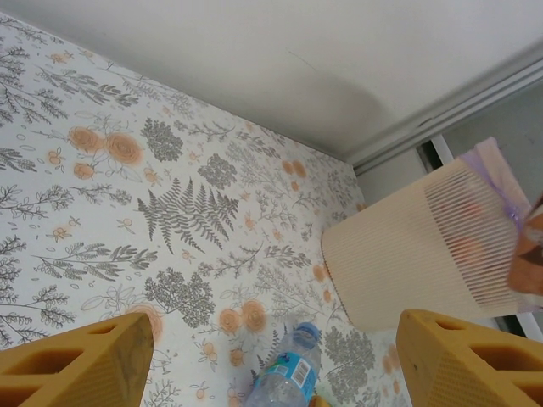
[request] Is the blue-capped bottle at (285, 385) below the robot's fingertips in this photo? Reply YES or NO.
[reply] YES.
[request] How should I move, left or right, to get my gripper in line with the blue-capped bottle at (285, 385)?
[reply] Looks like right.
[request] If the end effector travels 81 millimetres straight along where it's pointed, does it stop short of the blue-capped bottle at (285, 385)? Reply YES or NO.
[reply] YES
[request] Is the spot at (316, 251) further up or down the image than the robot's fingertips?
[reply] In the image, the spot at (316, 251) appears further up.
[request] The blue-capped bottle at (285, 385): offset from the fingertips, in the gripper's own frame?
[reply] The gripper should go 13 millimetres to the right, 219 millimetres down and 142 millimetres forward.
